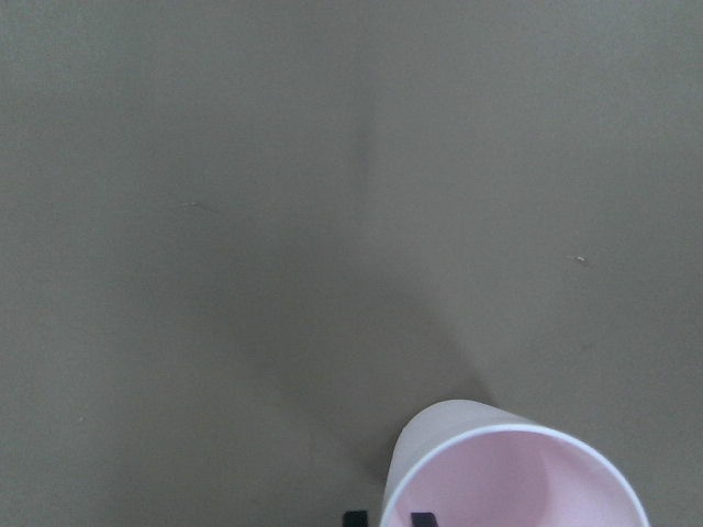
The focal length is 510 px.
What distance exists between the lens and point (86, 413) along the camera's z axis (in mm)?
222

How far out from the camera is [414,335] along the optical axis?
0.22 m

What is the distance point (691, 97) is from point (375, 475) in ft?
0.71

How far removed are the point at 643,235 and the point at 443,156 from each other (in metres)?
0.09

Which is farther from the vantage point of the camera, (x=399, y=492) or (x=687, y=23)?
(x=687, y=23)

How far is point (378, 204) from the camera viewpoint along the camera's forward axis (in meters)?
0.23

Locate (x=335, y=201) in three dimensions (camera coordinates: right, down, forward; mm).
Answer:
(-7, -29, 225)

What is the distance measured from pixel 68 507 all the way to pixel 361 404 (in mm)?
135

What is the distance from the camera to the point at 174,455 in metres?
0.22

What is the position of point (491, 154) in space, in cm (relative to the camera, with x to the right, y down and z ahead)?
(6.2, -5.0, 22.6)

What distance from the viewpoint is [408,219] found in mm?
225

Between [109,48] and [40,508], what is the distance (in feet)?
0.67

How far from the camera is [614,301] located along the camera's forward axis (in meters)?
0.22

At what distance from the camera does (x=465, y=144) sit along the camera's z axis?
22.6cm

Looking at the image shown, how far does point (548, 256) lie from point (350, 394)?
10.5 centimetres

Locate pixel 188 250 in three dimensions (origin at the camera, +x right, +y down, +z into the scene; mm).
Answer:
(-72, -7, 225)

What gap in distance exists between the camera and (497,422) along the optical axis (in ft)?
0.65

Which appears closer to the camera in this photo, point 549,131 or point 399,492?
point 399,492

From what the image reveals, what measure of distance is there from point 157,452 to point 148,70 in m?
0.17

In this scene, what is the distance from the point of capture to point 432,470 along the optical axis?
21.9cm
